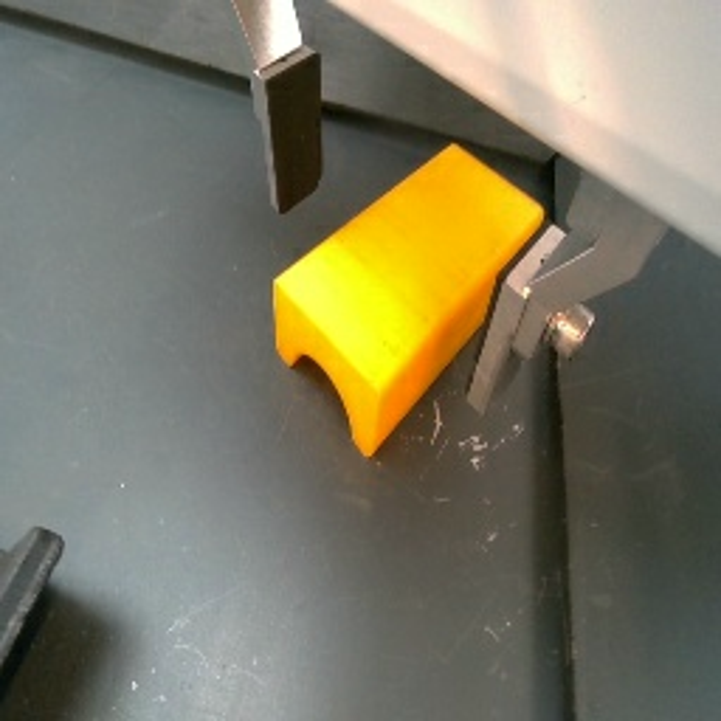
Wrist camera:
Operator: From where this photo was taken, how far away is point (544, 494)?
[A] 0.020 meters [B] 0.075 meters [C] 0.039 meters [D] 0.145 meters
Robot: D
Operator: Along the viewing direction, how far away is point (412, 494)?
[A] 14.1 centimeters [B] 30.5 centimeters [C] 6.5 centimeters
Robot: A
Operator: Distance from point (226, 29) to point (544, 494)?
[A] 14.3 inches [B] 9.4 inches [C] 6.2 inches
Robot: B
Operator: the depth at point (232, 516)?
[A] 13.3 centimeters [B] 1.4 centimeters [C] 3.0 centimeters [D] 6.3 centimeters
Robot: A
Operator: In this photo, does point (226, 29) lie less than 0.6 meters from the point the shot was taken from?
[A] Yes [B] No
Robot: A
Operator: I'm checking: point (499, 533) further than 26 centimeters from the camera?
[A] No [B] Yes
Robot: A
